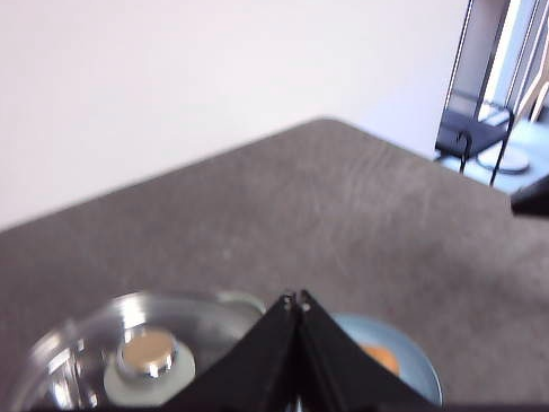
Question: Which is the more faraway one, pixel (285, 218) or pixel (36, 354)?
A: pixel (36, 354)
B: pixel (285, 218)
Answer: B

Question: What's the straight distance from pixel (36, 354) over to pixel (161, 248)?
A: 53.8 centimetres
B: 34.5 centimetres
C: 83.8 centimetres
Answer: B

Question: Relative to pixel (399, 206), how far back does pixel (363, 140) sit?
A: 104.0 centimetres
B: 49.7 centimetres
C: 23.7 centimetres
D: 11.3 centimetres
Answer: C

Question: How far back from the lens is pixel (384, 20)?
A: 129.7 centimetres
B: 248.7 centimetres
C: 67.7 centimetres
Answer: A

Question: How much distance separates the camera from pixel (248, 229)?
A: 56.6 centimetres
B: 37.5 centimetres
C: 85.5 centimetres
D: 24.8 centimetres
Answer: C

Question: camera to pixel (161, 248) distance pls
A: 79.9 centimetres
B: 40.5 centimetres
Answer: A

